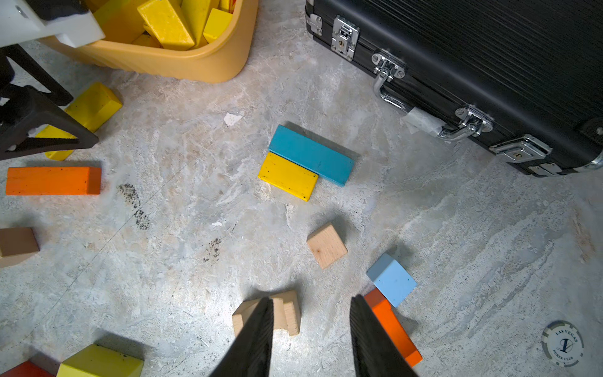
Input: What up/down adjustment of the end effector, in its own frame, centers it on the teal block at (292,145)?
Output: Move the gripper 23 mm up.
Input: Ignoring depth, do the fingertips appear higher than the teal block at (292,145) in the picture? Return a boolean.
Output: False.
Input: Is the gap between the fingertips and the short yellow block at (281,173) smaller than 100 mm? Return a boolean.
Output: false
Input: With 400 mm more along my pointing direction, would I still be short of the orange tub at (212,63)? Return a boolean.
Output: false
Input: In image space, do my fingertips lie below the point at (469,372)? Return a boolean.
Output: False.
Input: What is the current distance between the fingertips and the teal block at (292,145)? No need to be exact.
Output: Looks like 162 mm.
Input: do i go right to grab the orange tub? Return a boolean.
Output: false
